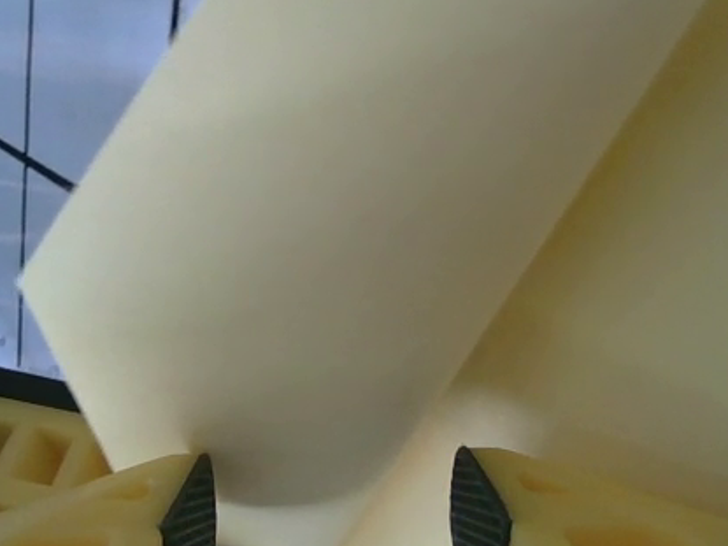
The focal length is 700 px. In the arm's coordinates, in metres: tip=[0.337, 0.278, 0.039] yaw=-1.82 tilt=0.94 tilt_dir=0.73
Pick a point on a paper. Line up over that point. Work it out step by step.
Paper: pixel (290, 243)
Where the gripper would land: (456, 446)
Error right in the picture ~ -0.003 m
Error up in the picture ~ 0.032 m
Picture right, in the arm's axes = (cos(yaw), sin(yaw)) = (cos(-1.82), sin(-1.82)) = (-0.247, -0.969)
Picture up, in the arm's axes = (-sin(yaw), cos(yaw)) = (0.969, -0.247)
Move = error right * picture right + error up * picture up = -0.003 * (-0.247, -0.969) + 0.032 * (0.969, -0.247) = (0.032, -0.005) m
Target = tip + move = (0.337, 0.278) + (0.032, -0.005) = (0.369, 0.273) m
Distance to move = sqrt(0.032**2 + (-0.005)**2) = 0.032 m
Lined up to begin with (within 0.02 m)? 0.032 >= 0.02, so no
